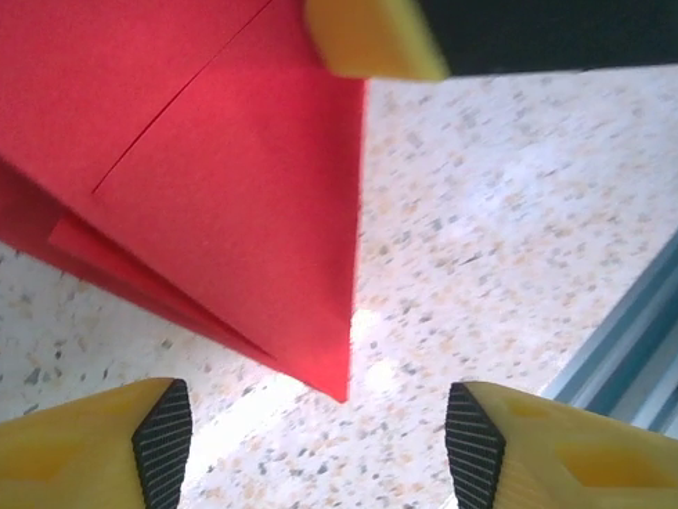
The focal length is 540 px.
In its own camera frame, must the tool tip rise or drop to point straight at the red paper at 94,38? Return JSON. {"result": "up"}
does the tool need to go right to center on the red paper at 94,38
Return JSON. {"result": false}
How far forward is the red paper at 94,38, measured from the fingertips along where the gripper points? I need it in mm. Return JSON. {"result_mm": 46}
